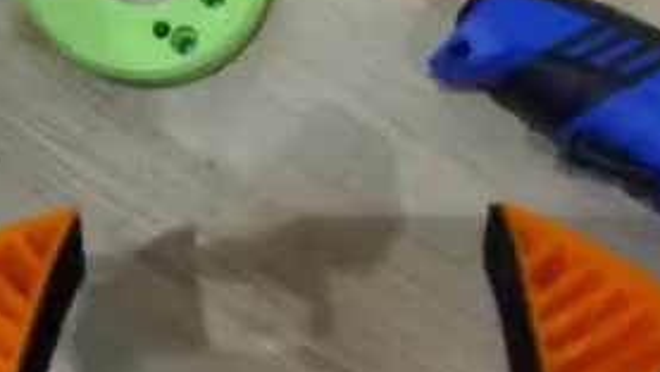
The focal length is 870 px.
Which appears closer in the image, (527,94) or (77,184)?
(527,94)

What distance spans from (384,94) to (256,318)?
94 millimetres

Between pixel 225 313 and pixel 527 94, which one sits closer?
pixel 527 94

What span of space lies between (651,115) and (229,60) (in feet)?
0.467

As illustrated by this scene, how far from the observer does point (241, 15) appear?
29.7cm

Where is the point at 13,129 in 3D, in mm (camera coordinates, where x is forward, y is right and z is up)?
(309, -115, 20)

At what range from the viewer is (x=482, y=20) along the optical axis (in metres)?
0.275

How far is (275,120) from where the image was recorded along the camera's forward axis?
317 millimetres

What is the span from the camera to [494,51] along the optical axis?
0.273 m

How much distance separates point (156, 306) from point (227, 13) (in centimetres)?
10.7

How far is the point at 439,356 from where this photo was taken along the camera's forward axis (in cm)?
31.6

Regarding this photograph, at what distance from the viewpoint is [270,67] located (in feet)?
1.042

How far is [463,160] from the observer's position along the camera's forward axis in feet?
1.053

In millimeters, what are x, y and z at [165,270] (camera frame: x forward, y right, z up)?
(310, -60, -31)

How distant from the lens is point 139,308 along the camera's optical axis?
0.309 m

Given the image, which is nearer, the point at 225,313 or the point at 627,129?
the point at 627,129

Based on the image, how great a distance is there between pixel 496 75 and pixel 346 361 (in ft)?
0.372

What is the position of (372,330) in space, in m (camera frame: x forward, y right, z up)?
(0.315, 0.015, -0.052)

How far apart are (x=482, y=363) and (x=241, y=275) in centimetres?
9.2

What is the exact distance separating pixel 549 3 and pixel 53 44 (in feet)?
0.565

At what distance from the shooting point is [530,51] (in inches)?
10.70
